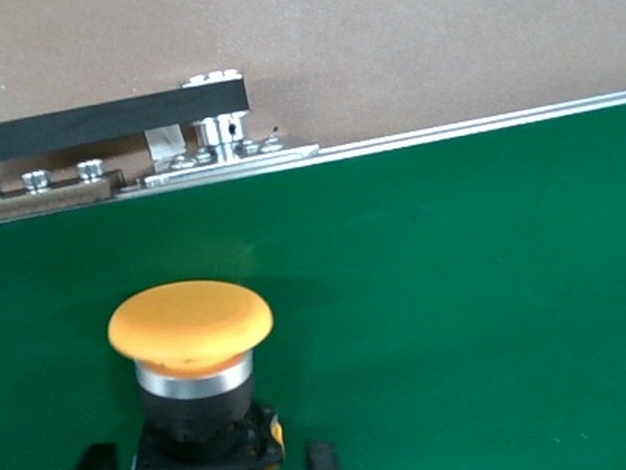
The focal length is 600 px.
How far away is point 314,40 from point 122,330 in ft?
0.430

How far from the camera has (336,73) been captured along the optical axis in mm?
224

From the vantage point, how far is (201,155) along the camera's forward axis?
0.597 ft

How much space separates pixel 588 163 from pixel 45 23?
0.179 meters

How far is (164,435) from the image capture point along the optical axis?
0.143 m

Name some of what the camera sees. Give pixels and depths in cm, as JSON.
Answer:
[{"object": "yellow-capped button", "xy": [195, 450], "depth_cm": 14.1}]

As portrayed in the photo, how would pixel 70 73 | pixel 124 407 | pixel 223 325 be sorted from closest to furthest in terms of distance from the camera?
1. pixel 223 325
2. pixel 124 407
3. pixel 70 73

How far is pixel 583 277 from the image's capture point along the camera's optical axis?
7.10 inches

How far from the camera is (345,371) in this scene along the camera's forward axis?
0.174 meters

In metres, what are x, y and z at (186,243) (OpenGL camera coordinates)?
(-0.034, -0.002, -0.159)

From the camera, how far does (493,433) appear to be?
0.186 m

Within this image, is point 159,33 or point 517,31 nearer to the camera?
point 159,33

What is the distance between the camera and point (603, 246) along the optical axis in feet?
0.589

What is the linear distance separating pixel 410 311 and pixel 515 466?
0.063m

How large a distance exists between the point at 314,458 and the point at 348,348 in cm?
3.6

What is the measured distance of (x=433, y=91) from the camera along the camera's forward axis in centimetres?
23.2

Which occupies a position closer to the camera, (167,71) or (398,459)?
(398,459)

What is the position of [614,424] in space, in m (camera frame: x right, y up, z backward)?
(0.092, -0.058, -0.192)
